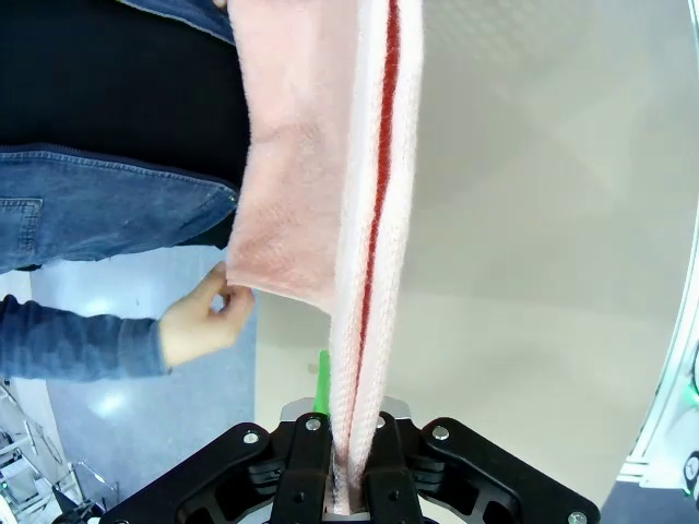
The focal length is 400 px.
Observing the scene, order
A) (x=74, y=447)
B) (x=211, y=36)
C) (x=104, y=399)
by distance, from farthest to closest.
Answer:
(x=74, y=447) > (x=104, y=399) > (x=211, y=36)

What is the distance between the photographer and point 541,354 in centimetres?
46.3

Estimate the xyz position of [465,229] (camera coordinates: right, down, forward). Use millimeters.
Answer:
(146, -48, 474)

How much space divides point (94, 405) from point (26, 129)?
2.79m

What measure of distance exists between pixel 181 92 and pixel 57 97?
143 mm

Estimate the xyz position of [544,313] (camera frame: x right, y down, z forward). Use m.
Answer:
(0.247, 0.057, 0.455)

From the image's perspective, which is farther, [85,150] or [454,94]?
[454,94]

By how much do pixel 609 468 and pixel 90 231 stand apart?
731 mm

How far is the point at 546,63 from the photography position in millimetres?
404

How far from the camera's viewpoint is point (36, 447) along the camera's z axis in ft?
9.61

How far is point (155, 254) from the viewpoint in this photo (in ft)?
5.97

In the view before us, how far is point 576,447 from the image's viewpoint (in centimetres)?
45.9

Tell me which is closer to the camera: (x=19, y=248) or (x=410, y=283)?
(x=19, y=248)

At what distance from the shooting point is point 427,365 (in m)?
0.52

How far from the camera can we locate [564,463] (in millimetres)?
468

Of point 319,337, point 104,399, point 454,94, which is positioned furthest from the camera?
point 104,399

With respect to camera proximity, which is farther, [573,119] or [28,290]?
[28,290]

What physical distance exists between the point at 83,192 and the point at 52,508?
165.53 inches

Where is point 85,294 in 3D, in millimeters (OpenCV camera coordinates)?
(-1649, 163, 2115)

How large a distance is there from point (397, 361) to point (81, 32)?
0.53 m

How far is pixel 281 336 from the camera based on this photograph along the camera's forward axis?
1.928 feet

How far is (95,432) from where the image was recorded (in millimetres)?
2360

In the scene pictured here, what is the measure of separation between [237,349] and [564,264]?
1.54 metres
